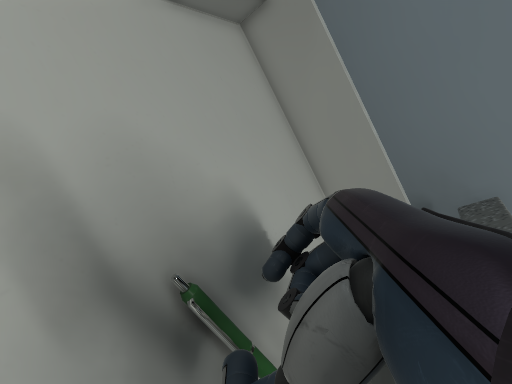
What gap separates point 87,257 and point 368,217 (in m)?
0.107

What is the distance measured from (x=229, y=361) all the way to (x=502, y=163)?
0.392m

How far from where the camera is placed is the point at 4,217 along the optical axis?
0.104m

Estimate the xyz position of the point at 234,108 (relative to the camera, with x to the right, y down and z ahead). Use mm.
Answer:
(-18, -70, 254)

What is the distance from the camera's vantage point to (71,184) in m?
0.126

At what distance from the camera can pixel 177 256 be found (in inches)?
6.11

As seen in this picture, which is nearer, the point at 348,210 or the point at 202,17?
the point at 348,210

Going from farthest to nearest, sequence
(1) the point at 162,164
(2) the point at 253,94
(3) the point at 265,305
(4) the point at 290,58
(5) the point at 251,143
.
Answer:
(4) the point at 290,58, (2) the point at 253,94, (5) the point at 251,143, (3) the point at 265,305, (1) the point at 162,164

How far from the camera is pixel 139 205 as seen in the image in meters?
0.148

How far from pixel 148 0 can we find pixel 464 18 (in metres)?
0.326

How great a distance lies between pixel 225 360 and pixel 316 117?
0.260 metres

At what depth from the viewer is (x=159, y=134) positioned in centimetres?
17.6

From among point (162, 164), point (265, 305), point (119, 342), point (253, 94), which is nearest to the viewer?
point (119, 342)

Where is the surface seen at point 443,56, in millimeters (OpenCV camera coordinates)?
(214, -155, 345)

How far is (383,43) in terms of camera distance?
367 mm

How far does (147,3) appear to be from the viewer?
8.32 inches

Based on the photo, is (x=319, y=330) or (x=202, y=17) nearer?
(x=319, y=330)

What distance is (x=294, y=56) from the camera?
1.017ft

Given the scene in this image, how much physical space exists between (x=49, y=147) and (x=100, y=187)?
2.5 cm

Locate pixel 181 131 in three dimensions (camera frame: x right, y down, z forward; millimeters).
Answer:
(-47, -38, 192)

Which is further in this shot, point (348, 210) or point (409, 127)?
point (409, 127)

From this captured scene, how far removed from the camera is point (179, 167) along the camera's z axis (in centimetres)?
17.9

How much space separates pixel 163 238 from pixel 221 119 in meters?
0.115
